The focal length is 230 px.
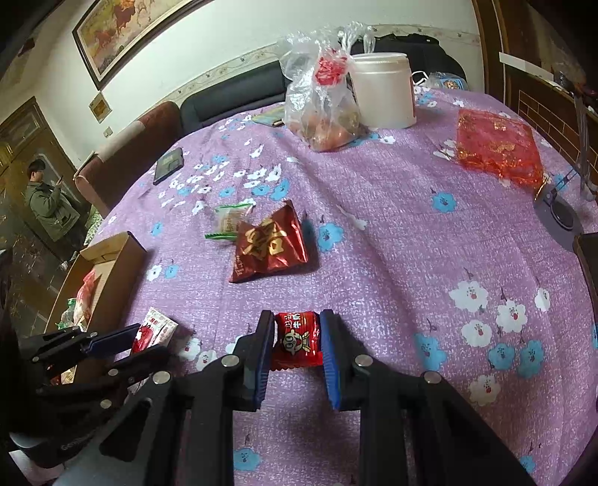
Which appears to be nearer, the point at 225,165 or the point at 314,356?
the point at 314,356

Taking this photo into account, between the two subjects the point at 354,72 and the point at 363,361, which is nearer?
the point at 363,361

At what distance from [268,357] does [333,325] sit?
3.5 cm

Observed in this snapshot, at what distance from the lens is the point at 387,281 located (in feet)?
0.406

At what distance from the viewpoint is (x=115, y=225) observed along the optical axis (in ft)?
1.134

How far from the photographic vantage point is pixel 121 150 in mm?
1004

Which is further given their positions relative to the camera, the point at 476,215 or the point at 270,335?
the point at 476,215

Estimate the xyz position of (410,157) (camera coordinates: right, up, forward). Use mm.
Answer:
(122, 106, 205)

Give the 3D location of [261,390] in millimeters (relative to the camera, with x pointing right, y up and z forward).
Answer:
(-12, -47, 72)

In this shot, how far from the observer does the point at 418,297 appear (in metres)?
0.126

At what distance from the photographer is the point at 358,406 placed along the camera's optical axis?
6.5 centimetres

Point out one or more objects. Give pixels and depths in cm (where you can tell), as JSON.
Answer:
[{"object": "person", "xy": [49, 206]}, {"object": "red mesh bag", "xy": [497, 150]}, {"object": "small red candy", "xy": [297, 340], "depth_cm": 11.3}, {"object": "dark phone", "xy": [170, 165], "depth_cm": 43.2}, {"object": "white tub", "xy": [385, 90], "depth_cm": 20.8}]

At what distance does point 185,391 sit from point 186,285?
14.6cm

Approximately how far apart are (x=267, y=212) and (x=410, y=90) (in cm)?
24.7

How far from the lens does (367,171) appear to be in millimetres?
208

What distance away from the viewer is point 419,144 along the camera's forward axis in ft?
0.708

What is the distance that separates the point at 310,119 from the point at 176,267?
0.738ft

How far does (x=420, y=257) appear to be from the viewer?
5.53 inches
